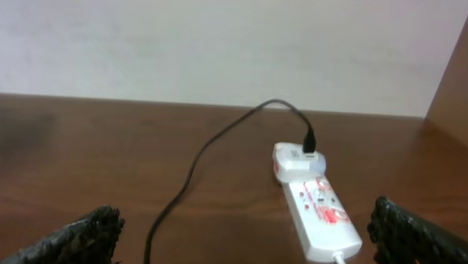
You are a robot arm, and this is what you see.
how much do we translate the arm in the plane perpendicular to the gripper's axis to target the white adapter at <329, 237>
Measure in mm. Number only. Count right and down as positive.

[99, 146]

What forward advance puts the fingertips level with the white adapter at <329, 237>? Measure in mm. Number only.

132

